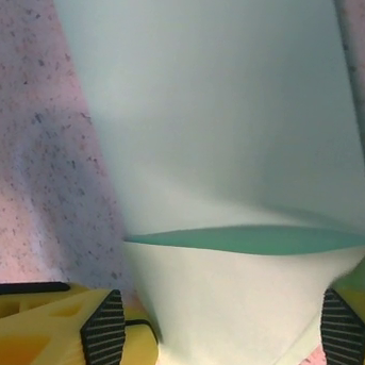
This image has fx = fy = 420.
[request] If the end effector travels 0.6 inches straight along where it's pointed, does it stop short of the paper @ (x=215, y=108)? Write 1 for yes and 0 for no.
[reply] 1
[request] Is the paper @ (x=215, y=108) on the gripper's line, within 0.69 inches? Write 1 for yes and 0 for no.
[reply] 0
